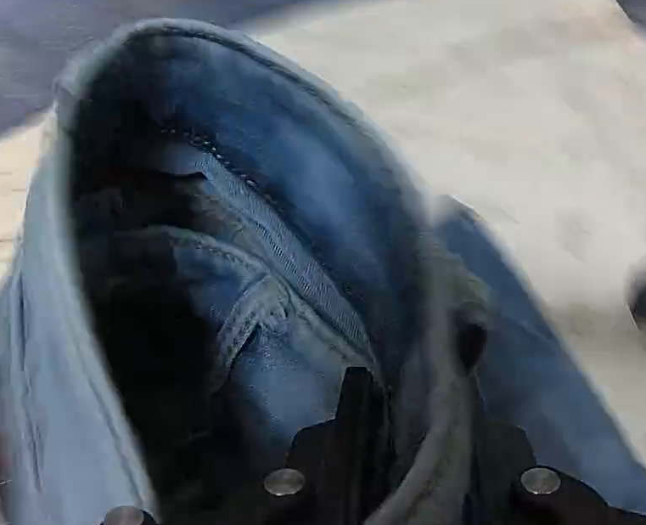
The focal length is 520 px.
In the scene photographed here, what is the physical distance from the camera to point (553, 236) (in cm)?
25.2

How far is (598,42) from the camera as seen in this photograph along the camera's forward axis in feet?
1.11

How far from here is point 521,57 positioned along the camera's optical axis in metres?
0.33

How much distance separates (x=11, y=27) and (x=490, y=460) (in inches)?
18.37

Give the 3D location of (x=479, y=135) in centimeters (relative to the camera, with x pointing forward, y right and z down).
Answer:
(29.9, 9.3, -7.7)

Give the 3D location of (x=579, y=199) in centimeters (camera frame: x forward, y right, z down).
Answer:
(25.9, 13.9, -3.5)

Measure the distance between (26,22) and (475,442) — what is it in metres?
0.46

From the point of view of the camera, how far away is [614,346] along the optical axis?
21.4cm

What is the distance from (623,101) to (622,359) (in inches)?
7.43

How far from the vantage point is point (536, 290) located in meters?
0.24

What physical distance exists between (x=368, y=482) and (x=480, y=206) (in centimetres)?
21.4

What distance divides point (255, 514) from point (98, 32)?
0.43m

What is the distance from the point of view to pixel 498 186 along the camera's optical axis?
276 mm

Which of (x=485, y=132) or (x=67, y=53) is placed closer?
(x=485, y=132)

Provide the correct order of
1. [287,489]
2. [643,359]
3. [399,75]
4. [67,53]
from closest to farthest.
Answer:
[287,489] < [643,359] < [399,75] < [67,53]

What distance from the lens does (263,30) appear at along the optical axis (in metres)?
0.41

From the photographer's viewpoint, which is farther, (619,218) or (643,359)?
(619,218)

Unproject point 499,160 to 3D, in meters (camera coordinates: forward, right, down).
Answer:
(0.286, 0.102, -0.060)

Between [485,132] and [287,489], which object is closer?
[287,489]

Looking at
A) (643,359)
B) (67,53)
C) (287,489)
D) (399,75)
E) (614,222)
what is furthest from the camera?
(67,53)

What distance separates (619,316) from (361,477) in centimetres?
19.6

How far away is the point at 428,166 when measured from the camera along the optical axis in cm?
29.3

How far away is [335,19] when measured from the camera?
396 millimetres
